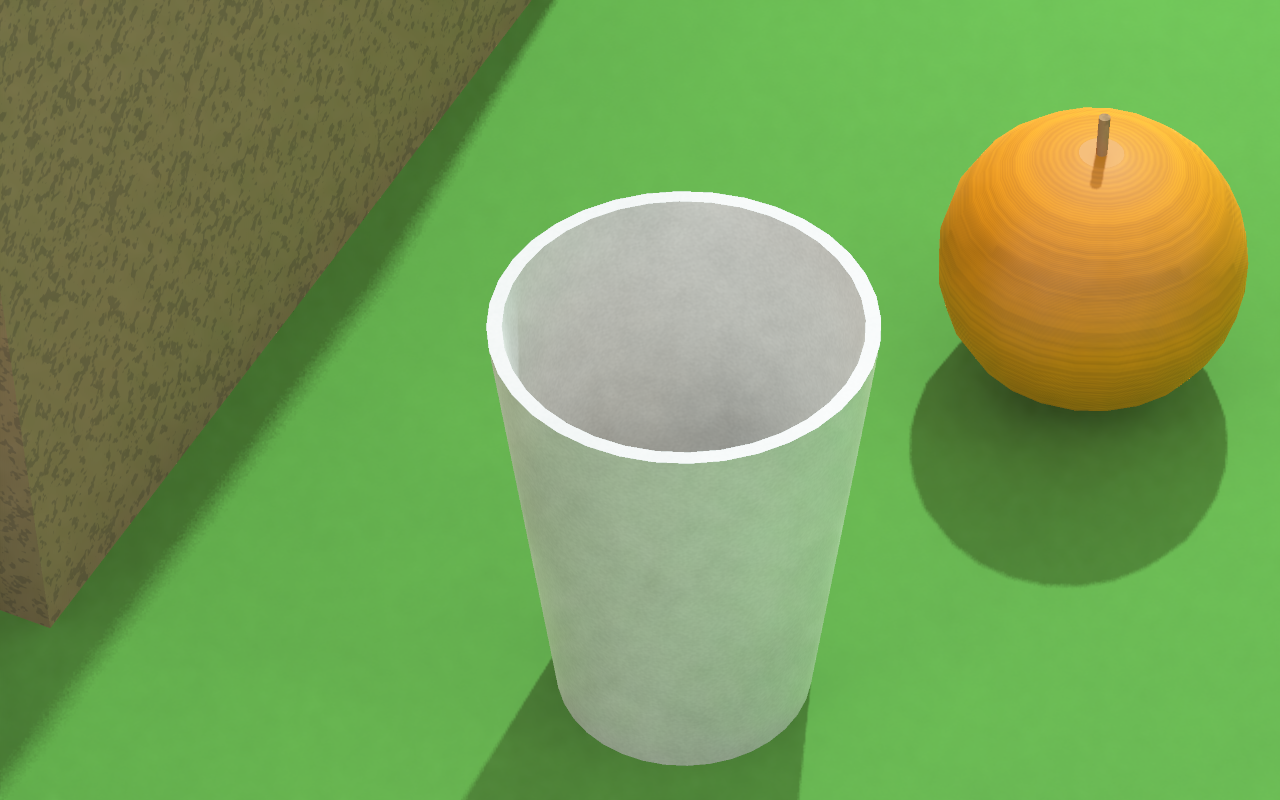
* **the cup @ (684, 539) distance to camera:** 86.3cm
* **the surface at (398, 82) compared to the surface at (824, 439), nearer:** the surface at (824, 439)
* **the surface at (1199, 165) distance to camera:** 97.0cm
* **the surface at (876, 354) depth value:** 86.6cm
